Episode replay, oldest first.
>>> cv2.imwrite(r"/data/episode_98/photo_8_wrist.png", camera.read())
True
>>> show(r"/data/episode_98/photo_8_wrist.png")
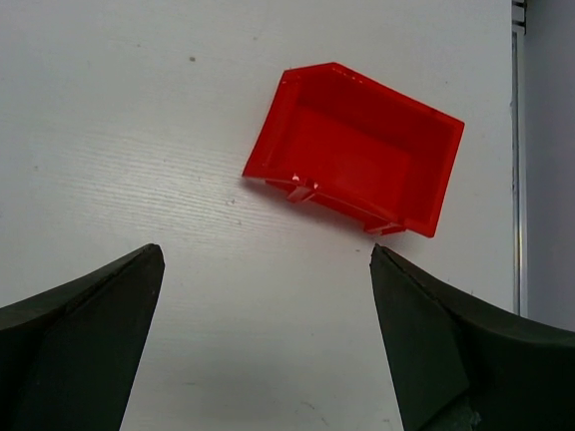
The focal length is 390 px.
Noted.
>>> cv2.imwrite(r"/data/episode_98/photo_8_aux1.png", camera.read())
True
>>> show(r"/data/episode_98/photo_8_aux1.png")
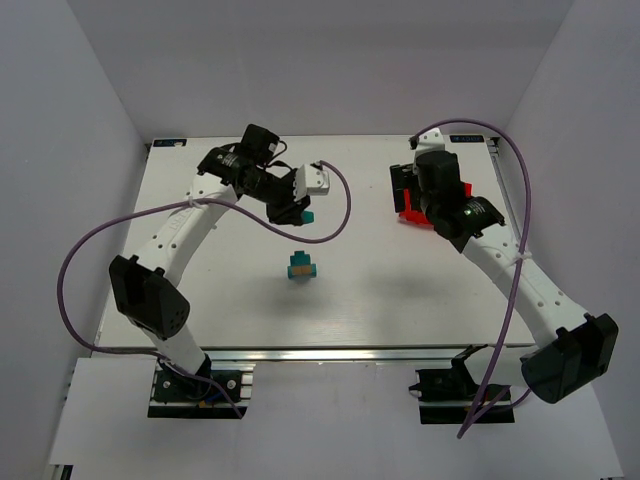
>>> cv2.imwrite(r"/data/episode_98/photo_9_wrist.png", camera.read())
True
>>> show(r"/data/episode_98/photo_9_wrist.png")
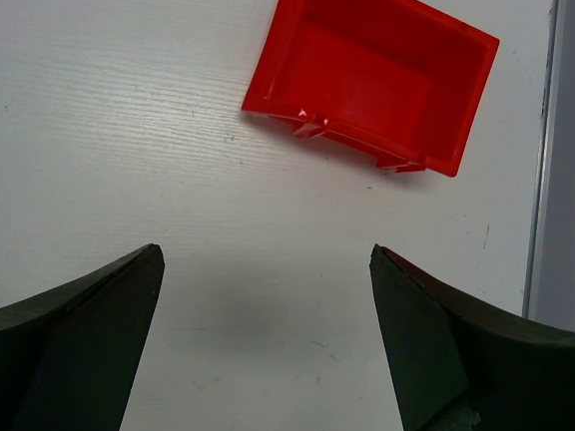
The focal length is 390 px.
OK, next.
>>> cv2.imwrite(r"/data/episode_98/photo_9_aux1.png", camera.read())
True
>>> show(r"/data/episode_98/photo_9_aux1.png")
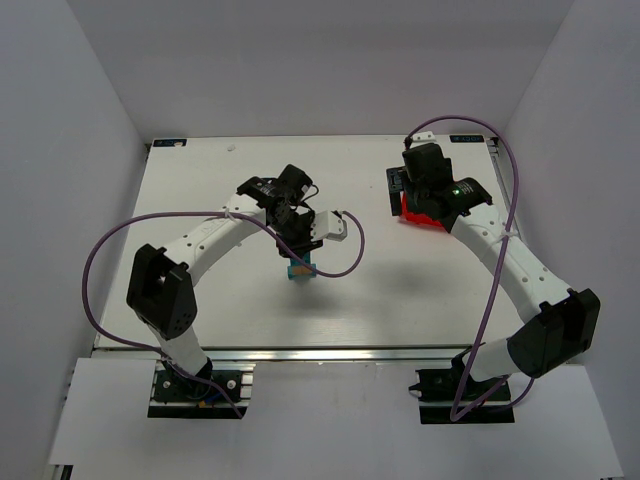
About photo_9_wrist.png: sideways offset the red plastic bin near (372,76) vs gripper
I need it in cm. 9 cm right
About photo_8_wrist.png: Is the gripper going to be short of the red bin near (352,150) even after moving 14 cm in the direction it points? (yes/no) yes
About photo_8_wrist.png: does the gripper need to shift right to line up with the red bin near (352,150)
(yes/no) yes
